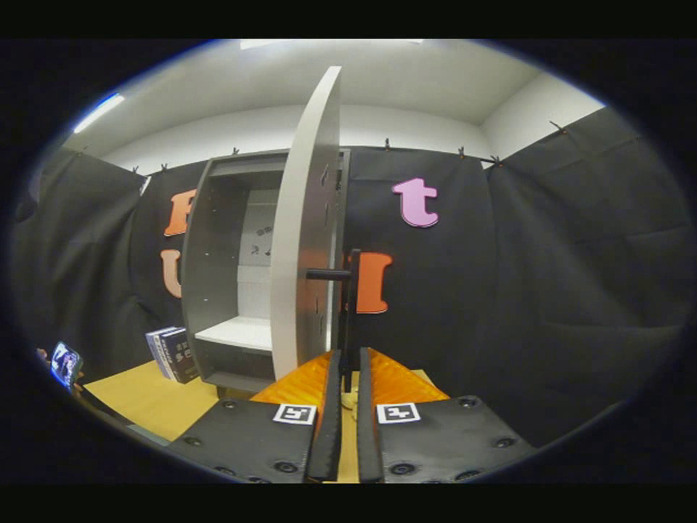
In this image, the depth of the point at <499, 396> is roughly 76.4 cm.
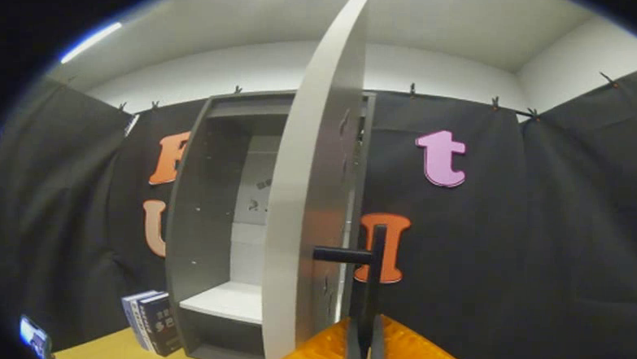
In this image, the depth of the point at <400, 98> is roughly 107.0 cm.
